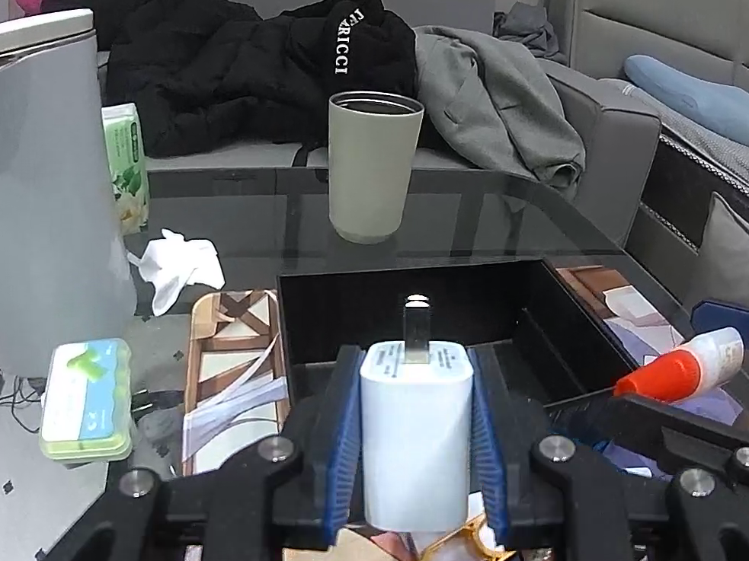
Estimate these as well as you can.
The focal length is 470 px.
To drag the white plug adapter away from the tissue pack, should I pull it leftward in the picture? no
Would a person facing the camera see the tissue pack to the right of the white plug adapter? yes
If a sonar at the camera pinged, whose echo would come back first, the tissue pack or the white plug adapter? the white plug adapter
